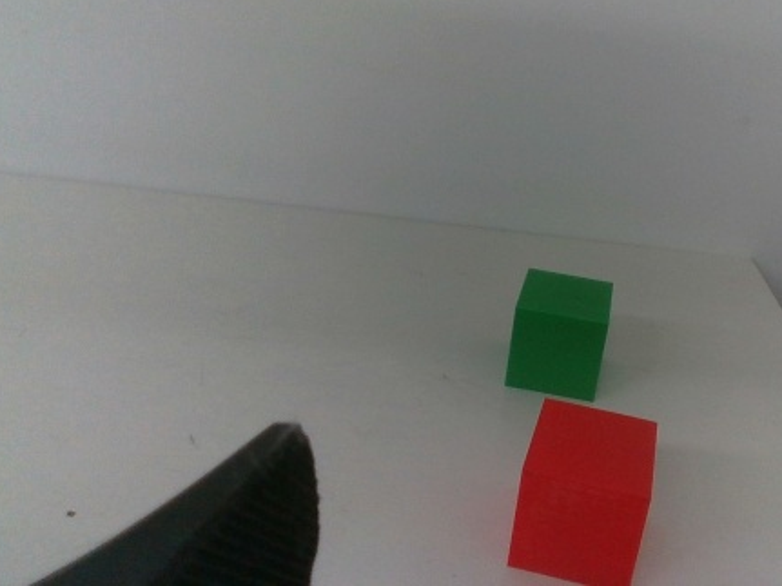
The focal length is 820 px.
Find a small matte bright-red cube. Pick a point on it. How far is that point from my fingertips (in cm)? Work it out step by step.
Where the fingertips would meet: pixel (564, 484), depth: about 11.9 cm
Small matte bright-red cube: pixel (581, 494), depth: about 30.9 cm
Forward = object depth - fingertip depth = 30.9 - 11.9 = 19.0 cm
Right of the fingertips: about 1.8 cm
Down from the fingertips: about 5.5 cm
Total distance = sqrt(forward^2 + right^2 + down^2) = sqrt(19.0^2 + 1.8^2 + 5.5^2) = 19.9 cm
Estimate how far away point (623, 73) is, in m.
0.614
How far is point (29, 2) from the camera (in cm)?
58.7
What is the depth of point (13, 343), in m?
0.447
